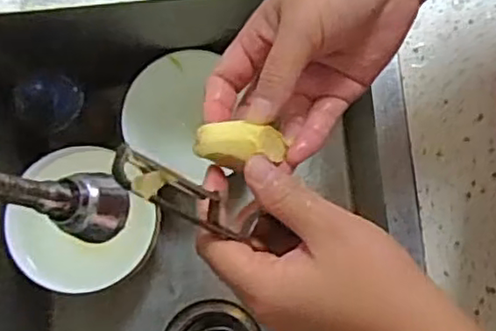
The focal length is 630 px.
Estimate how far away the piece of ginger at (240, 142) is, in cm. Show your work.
Edges: (193, 148), (287, 148)
True span ≈ 4.7 cm
Apparent span = 287 − 193 = 94 px
Depth = focal length × true span / apparent span = 630 × 4.7 / 94 = 31.5 cm
